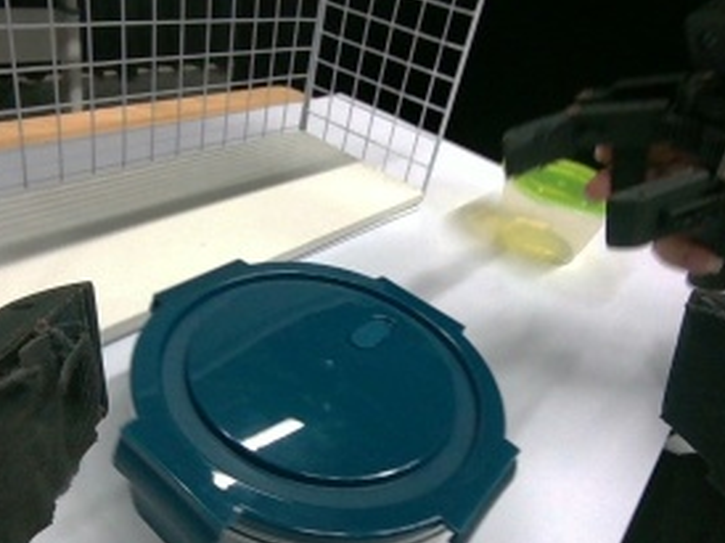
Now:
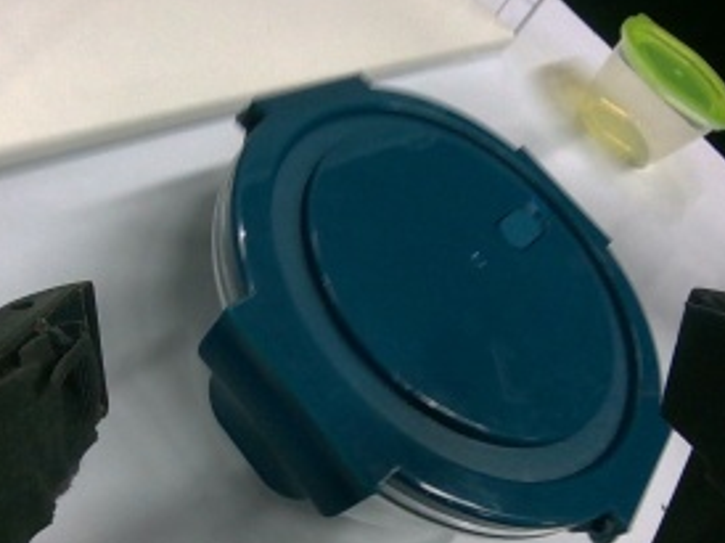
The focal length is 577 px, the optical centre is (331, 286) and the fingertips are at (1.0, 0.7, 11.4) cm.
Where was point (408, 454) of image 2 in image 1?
[257, 500]
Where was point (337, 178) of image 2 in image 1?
[212, 332]
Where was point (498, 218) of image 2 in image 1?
[350, 330]
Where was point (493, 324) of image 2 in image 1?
[338, 402]
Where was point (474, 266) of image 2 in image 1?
[325, 367]
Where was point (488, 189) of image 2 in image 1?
[342, 312]
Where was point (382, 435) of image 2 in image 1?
[235, 490]
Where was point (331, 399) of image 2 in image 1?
[194, 469]
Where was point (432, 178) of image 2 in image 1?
[296, 312]
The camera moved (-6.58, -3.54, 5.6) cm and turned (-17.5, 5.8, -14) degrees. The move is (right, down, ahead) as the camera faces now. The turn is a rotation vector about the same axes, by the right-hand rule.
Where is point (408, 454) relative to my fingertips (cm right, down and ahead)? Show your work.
Same point in image 1: (257, 500)
Lens distortion: small
Corrected for the turn = (257, 500) rotated by (17.5, -5.8, 14) degrees = (176, 289)
Parallax in x = 176 - 408 = -232 px
Pixels from centre = 176 - 331 = -155 px
Depth = (focal length · move right - pixels from centre · move ahead) / parallax = (577 · (-6.58) - (-155) · 5.6) / (-232) = (-3796.66 - (-868)) / (-232) = -2928.66 / (-232) = 12.6 cm
Right of the camera = (x - centre x) · depth / focal length = (408 - 331) · 12.6 / 577 = 1.7 cm
Down from the camera = (y - centre y) · depth / focal length = (454 - 286) · 12.6 / 577 = 3.7 cm
From the fingertips = (right, down, depth) - fingertips = (1.7, 3.7, 12.6) - (1.0, 0.7, 11.4) = (0.7, 3.0, 1.2) cm
If I closed now, would that point be between the fingertips? no
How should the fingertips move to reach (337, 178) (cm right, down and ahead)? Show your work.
Same point in image 1: (212, 332)
Lens distortion: small
Corrected for the turn = (212, 332) rotated by (17.5, -5.8, 14) degrees = (159, 114)
Parallax in x = 159 - 337 = -178 px
Pixels from centre = 159 - 331 = -172 px
Depth = (focal length · move right - pixels from centre · move ahead) / parallax = (577 · (-6.58) - (-172) · 5.6) / (-178) = (-3796.66 - (-963.2)) / (-178) = -2833.46 / (-178) = 15.9 cm
Right of the camera = (x - centre x) · depth / focal length = (337 - 331) · 15.9 / 577 = 0.2 cm
Down from the camera = (y - centre y) · depth / focal length = (178 - 286) · 15.9 / 577 = -3.0 cm
From the fingertips = (right, down, depth) - fingertips = (0.2, -3.0, 15.9) - (1.0, 0.7, 11.4) = (-0.8, -3.7, 4.5) cm
If I closed now, would that point be between the fingertips? no
